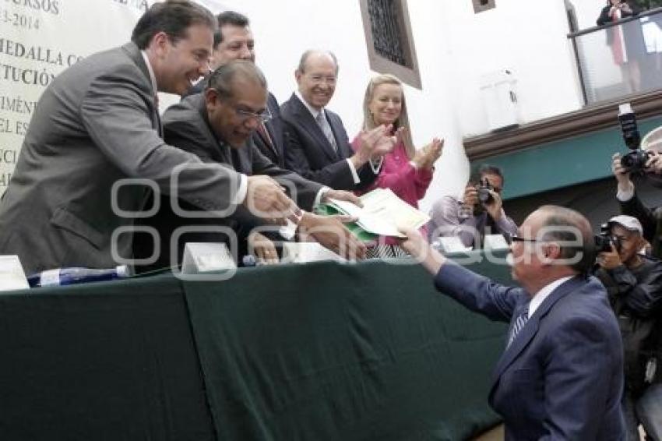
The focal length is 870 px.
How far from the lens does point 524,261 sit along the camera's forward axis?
2.67 metres

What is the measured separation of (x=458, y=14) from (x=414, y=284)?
8751mm

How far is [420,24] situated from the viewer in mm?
10227

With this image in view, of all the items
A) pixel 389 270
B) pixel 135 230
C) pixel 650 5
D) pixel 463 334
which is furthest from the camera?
pixel 650 5

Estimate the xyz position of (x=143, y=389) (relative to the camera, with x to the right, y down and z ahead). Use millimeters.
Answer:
(-410, 369, 1895)

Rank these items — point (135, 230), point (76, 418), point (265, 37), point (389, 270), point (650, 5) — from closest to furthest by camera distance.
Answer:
1. point (76, 418)
2. point (135, 230)
3. point (389, 270)
4. point (265, 37)
5. point (650, 5)

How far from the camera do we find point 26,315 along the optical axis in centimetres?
169

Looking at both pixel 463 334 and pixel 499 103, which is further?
pixel 499 103

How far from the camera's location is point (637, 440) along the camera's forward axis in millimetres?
4387

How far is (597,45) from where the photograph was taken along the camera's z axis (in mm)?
10883

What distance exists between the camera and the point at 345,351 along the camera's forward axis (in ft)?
9.02

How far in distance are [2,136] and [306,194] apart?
1415 mm

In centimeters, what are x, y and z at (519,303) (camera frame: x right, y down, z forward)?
(61, 27, 281)

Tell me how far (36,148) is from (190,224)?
0.50 m

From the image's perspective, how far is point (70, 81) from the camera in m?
2.34

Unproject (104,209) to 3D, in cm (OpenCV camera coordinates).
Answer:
(-62, -3, 235)

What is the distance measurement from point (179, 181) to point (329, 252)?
2.38 ft

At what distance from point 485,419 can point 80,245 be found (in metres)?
2.12

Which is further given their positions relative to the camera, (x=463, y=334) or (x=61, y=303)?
(x=463, y=334)

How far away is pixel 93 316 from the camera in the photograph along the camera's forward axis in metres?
1.81

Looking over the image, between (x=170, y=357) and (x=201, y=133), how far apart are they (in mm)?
902

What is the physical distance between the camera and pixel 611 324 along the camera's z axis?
2.40m

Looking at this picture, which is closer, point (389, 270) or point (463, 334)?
point (389, 270)
